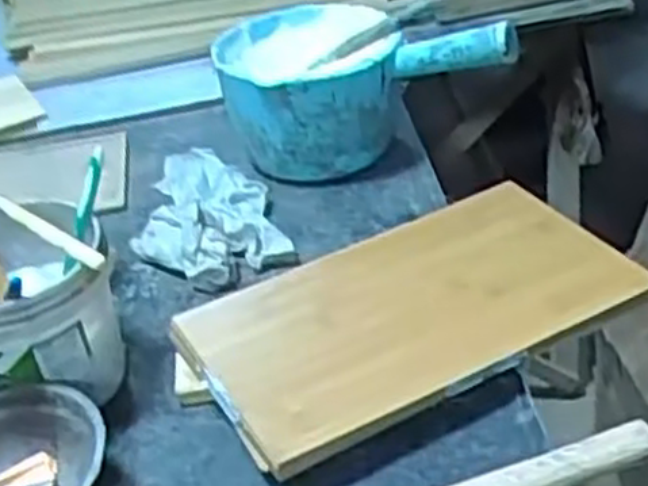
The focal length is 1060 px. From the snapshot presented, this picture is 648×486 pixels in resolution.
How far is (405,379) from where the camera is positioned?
26.37 inches

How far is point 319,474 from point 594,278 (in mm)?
236

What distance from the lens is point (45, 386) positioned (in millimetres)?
676

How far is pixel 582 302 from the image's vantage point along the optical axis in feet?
2.33

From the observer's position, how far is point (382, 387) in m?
0.66

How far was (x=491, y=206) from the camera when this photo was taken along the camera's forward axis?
0.81 meters

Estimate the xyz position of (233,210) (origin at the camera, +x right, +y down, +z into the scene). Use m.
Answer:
(-0.074, -0.026, 0.862)

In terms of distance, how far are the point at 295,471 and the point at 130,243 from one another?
1.023ft

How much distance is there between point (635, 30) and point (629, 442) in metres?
2.05

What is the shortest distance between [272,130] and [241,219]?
0.288 feet

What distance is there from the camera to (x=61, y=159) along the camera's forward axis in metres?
1.02

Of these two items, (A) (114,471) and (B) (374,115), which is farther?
(B) (374,115)

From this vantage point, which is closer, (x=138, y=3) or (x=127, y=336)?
(x=127, y=336)

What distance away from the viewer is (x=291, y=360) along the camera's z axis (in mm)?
691

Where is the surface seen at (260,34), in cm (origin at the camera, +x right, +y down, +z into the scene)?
(-5.8, -19.0, 96.8)

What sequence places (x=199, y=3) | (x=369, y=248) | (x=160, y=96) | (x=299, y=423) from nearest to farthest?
(x=299, y=423) → (x=369, y=248) → (x=160, y=96) → (x=199, y=3)

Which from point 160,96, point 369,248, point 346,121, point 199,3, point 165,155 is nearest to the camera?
point 369,248

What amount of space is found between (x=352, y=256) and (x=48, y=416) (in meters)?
0.24

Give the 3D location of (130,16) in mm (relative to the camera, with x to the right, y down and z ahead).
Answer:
(-258, -302, 1422)

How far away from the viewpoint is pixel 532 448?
2.174 ft

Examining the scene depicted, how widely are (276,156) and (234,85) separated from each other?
0.07 m

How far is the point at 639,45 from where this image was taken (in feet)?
8.26
